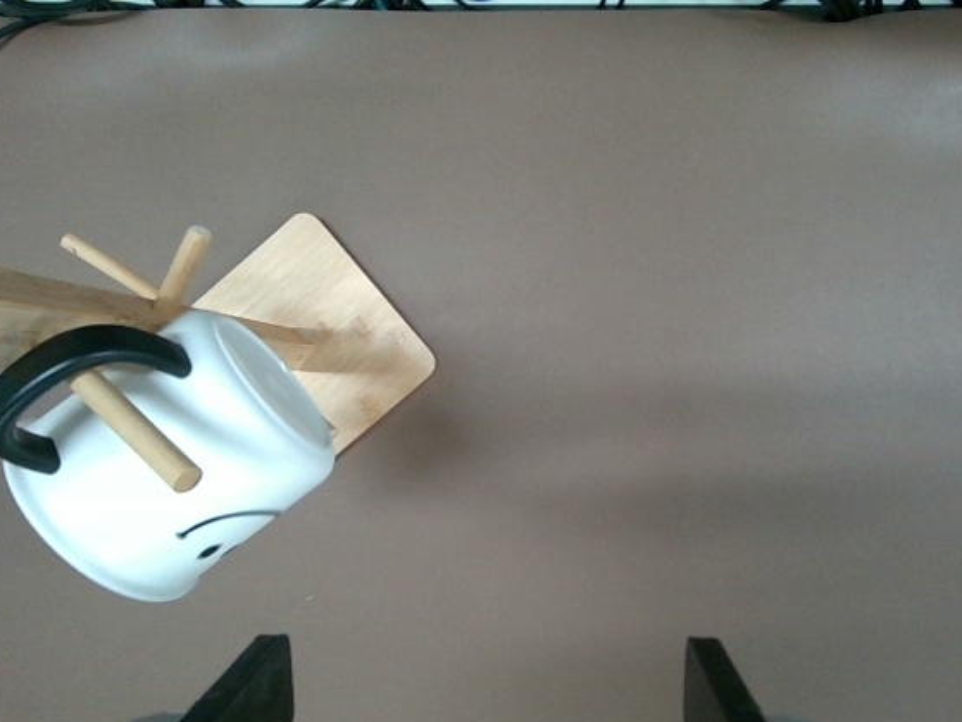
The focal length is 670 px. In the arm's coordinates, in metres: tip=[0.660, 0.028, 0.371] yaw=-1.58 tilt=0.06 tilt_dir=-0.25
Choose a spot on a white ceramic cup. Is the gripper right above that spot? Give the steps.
White ceramic cup: pixel (206, 379)
Spot straight below the gripper: (512, 486)
Gap right in the picture ≈ -0.102 m
Gap up in the picture ≈ 0.077 m
Picture right, in the arm's axes = (cos(yaw), sin(yaw)) = (cos(-1.58), sin(-1.58)) = (-0.009, -1.000)
Picture up, in the arm's axes = (-sin(yaw), cos(yaw)) = (1.000, -0.009)
Move = gap right × picture right + gap up × picture up = -0.102 × (-0.009, -1.000) + 0.077 × (1.000, -0.009) = (0.078, 0.101) m
Target = tip + move = (0.660, 0.028) + (0.078, 0.101) = (0.738, 0.129) m
Length of the move = √(0.078² + 0.101²) = 0.128 m
Lined up (within 0.02 m)? 0.128 ≥ 0.02, so no
